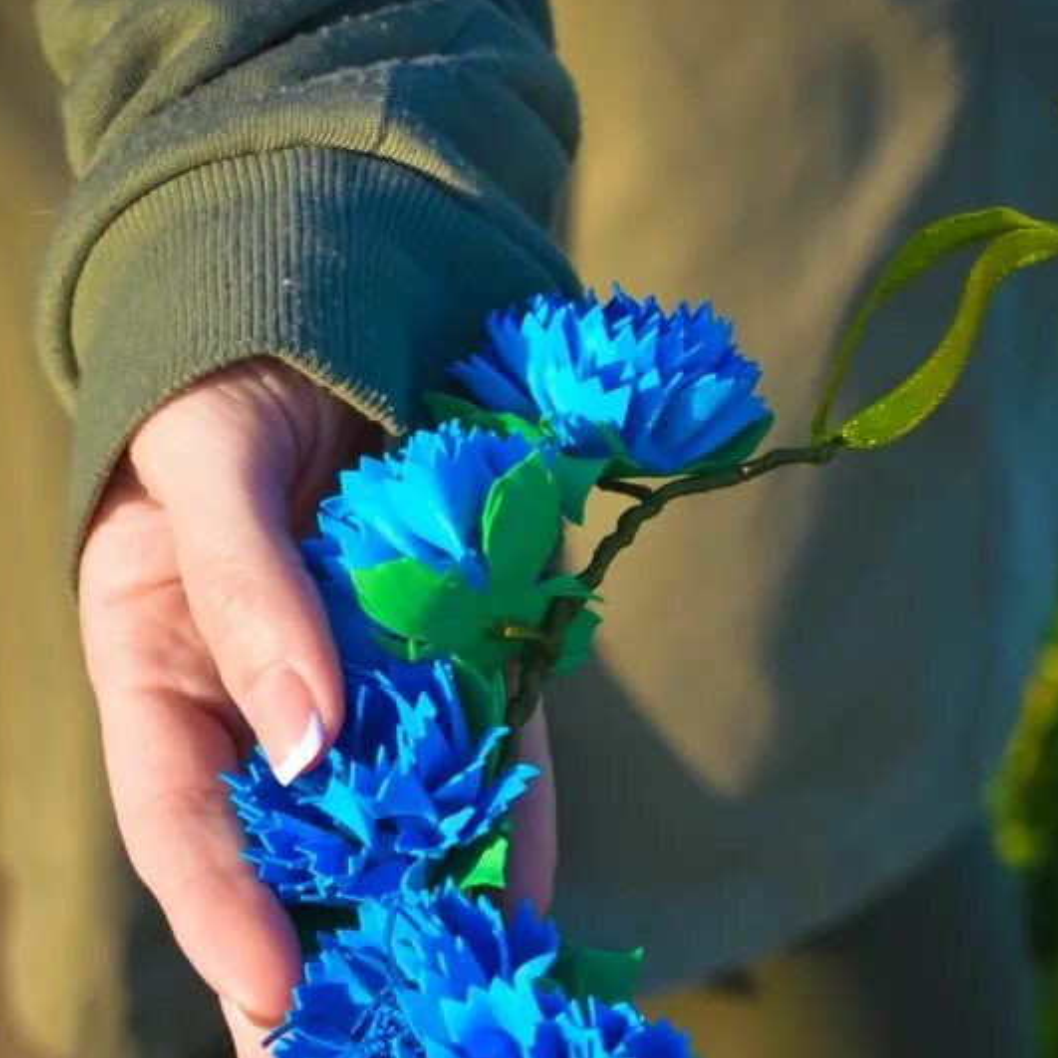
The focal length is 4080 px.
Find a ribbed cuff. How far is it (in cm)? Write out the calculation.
Pixel: (279, 287)
Endpoints: (70, 341), (513, 240)
Span in the image = sqrt((513 - 70)^2 + (341 - 240)^2) = 454 px
True span ≈ 9.1 cm
Depth = focal length * true span / span in the image = 4080 * 9.1 / 454 = 81.8 cm
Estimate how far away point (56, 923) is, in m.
0.99
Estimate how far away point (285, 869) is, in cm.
79.1
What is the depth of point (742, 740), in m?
1.00
